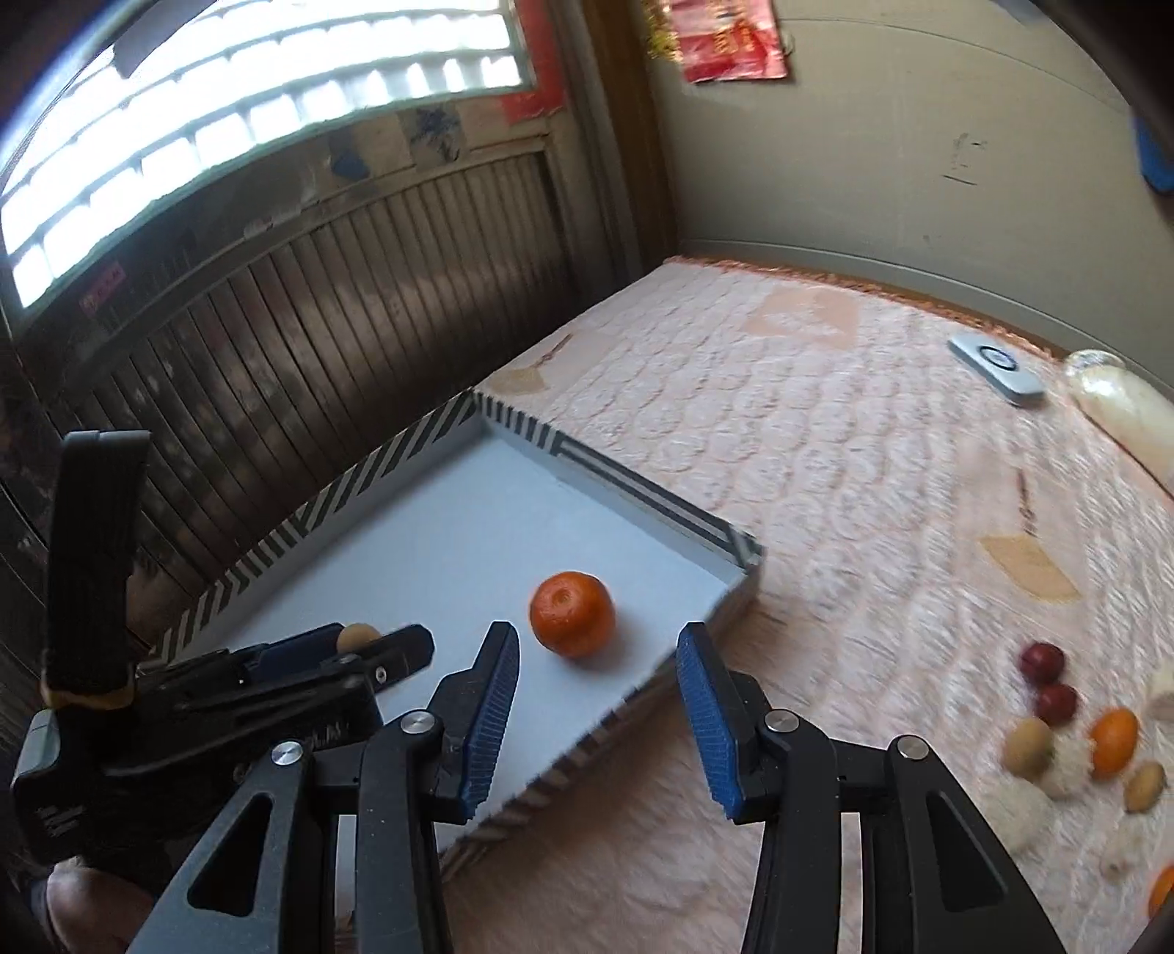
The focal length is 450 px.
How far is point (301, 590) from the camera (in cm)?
24.6
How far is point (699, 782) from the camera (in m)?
0.14
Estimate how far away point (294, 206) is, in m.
0.26
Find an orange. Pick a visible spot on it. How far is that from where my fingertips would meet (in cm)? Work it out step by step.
Where the fingertips would meet: pixel (593, 646), depth ≈ 12.9 cm
Orange: pixel (573, 613), depth ≈ 16.8 cm
Forward = object depth - fingertip depth = 16.8 - 12.9 = 3.9 cm
Right of the fingertips ≈ -0.7 cm
Down from the fingertips ≈ -0.2 cm
Distance = sqrt(forward^2 + right^2 + down^2) = sqrt(3.9^2 + (-0.7)^2 + (-0.2)^2) = 4.0 cm
